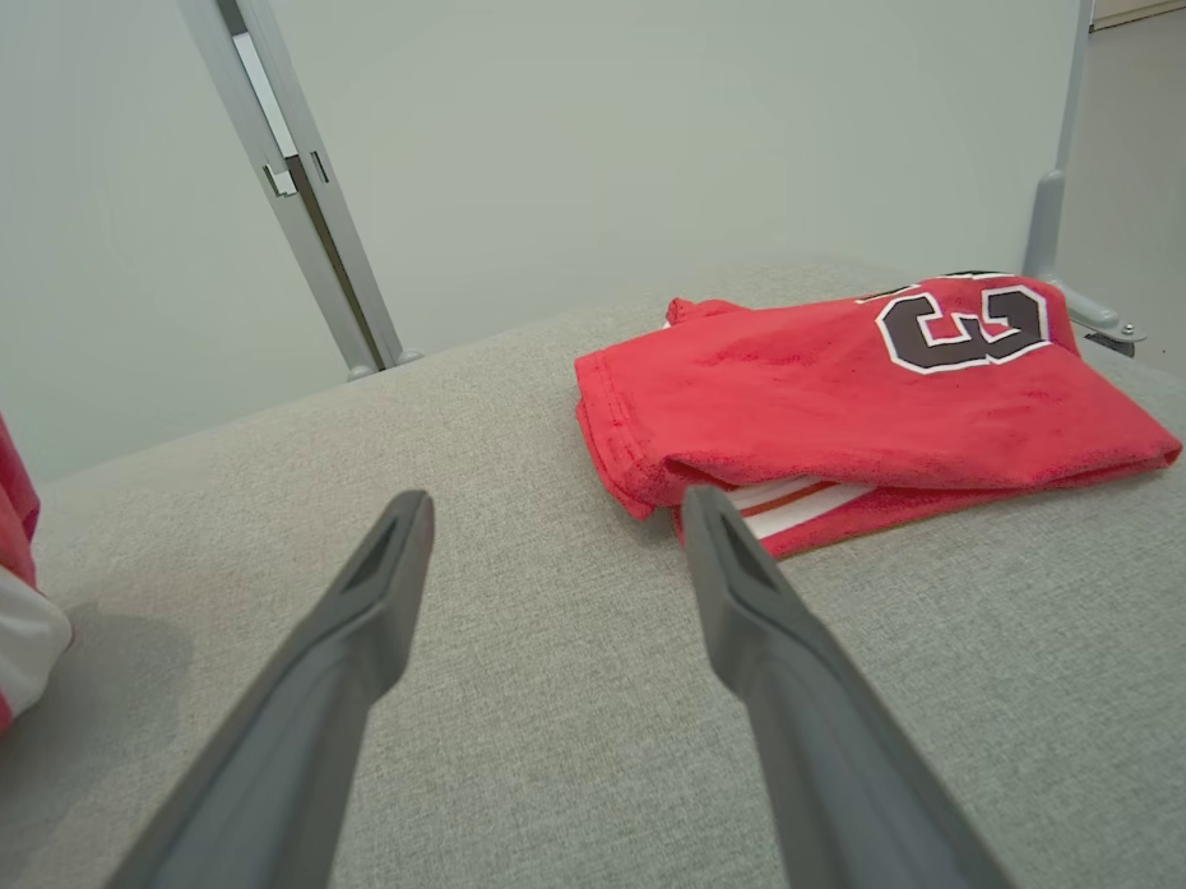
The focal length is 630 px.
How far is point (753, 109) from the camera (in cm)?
78.7
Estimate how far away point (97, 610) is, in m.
0.309
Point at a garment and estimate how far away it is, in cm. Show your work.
Pixel: (884, 410)
Endpoints: (586, 441), (1121, 393)
Size in the image = √((1121 - 586)² + (441 - 393)²) = 537 px
Actual size ≈ 21.9 cm
Distance = focal length × actual size / size in the image = 630 × 21.9 / 537 = 25.7 cm
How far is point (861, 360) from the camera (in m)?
0.282
